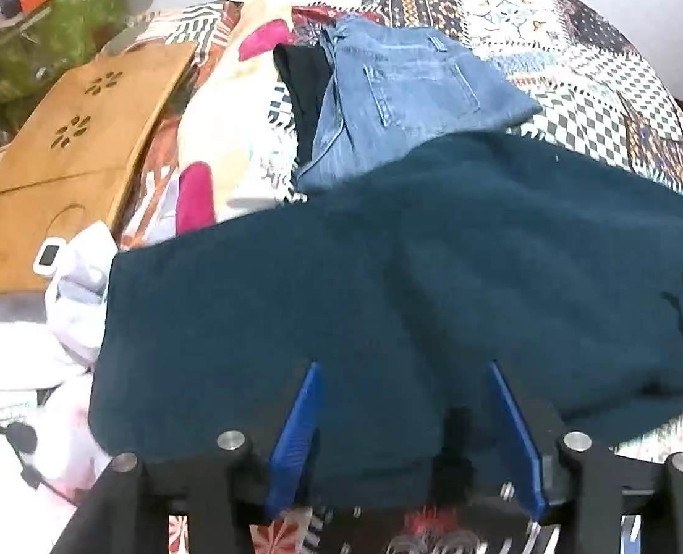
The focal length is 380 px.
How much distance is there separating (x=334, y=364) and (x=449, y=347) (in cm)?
6.3

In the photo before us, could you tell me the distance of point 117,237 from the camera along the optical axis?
38.6 centimetres

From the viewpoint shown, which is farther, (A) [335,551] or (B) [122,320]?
(B) [122,320]

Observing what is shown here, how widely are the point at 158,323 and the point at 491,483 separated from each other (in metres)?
0.224

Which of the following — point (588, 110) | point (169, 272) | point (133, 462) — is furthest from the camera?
point (588, 110)

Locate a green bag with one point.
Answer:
[44,35]

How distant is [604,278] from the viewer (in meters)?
0.184

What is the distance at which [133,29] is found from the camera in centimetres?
69.5

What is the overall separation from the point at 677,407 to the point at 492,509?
0.367 feet

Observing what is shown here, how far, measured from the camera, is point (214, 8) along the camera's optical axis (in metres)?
0.723

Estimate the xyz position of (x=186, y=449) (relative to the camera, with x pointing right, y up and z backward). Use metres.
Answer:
(-0.094, -0.099, -0.193)

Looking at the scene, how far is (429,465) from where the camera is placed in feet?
0.506

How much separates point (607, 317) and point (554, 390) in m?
0.058

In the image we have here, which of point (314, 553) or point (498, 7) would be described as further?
point (498, 7)

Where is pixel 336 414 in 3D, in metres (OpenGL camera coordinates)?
(-0.004, -0.073, -0.193)

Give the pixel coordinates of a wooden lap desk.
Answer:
(69,165)

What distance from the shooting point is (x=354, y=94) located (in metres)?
0.390

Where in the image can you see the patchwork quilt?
(619, 78)

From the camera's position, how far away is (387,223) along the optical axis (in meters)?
0.239

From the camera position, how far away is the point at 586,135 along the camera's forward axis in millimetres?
331
